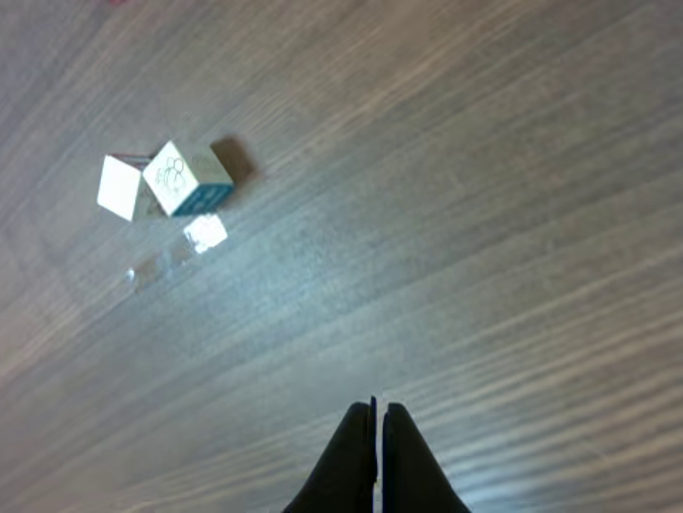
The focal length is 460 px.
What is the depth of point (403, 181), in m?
0.231
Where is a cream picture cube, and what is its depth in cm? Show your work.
Position in the image: (191, 184)
Edge pixels: (164, 147), (209, 211)
Size in the image = √((209 − 164)² + (211 − 147)²) = 78 px
Actual size ≈ 4.3 cm
Depth = focal length × actual size ÷ size in the image = 460 × 4.3 ÷ 78 = 25.4 cm
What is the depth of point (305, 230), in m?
0.256
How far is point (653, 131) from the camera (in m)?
0.188
